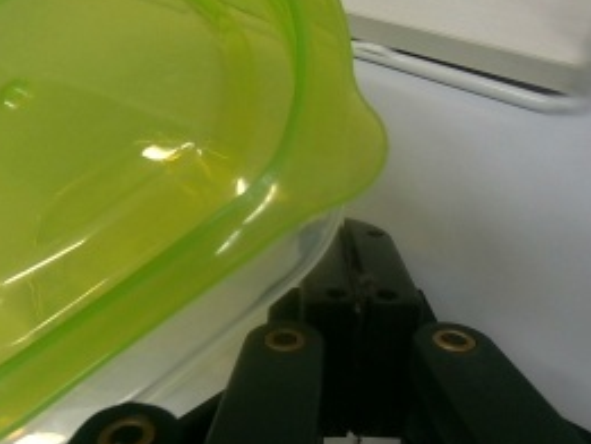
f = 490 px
**Any tub in view?**
Yes

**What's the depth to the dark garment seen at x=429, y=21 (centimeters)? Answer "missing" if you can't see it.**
missing

**Give the 3D distance separating the spot at x=62, y=411 and the spot at x=354, y=266. Report lengths in centimeters.**
6.9

**What's the distance from my viewpoint to the spot at x=100, y=309 (centimeters)?**
11.1

